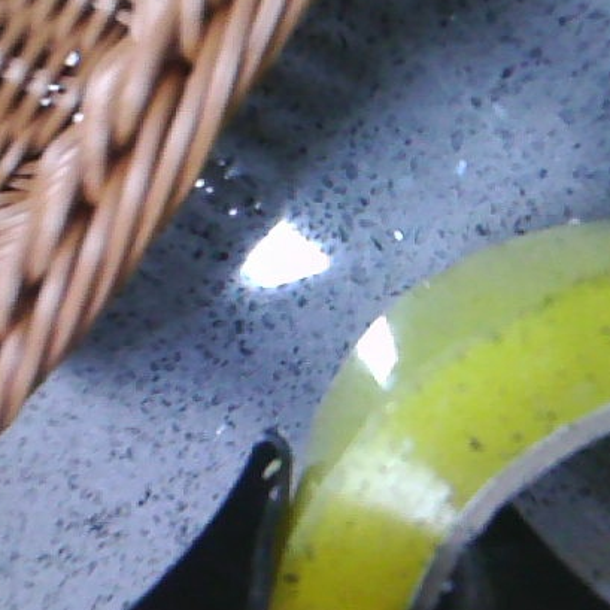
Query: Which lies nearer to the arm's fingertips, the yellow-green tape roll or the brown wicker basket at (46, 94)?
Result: the yellow-green tape roll
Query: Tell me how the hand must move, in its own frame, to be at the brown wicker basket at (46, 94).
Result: left 59 mm; up 57 mm; forward 55 mm
